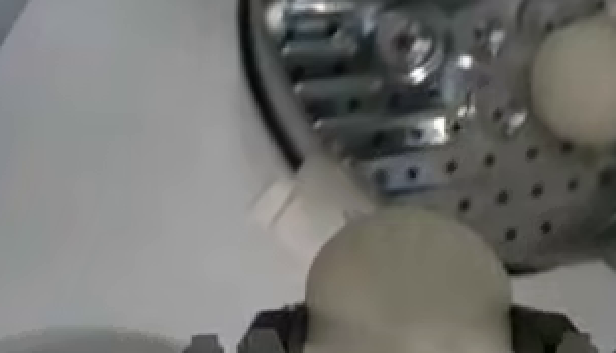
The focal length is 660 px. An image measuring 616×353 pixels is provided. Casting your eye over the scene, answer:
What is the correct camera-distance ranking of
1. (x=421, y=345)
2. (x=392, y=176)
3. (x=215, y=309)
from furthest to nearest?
(x=215, y=309)
(x=392, y=176)
(x=421, y=345)

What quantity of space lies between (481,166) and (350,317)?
185mm

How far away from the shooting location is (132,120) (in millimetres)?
508

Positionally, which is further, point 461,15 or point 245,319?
point 245,319

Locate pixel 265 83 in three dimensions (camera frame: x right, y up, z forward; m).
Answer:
(-0.019, 0.044, 0.320)

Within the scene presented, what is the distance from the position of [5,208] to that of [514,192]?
345mm

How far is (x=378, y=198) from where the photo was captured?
31.2cm

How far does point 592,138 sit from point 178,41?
1.047ft

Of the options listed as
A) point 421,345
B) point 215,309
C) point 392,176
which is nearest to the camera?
point 421,345

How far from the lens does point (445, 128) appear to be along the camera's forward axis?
1.268 ft

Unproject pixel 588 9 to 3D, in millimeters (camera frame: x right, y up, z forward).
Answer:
(183, 109, 412)

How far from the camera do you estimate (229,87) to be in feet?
1.723

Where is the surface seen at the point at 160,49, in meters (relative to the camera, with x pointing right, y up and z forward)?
(-0.112, 0.099, 0.524)

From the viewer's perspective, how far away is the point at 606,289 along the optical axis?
0.538m

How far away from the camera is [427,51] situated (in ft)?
1.294

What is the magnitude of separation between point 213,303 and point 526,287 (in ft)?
0.818

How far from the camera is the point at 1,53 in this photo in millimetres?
505

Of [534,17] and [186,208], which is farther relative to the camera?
[186,208]

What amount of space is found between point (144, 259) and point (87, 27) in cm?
18.3

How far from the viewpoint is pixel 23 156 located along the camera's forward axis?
0.491m

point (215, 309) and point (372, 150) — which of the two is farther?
point (215, 309)

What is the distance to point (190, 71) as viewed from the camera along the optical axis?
1.717ft

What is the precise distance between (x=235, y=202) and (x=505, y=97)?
0.218m
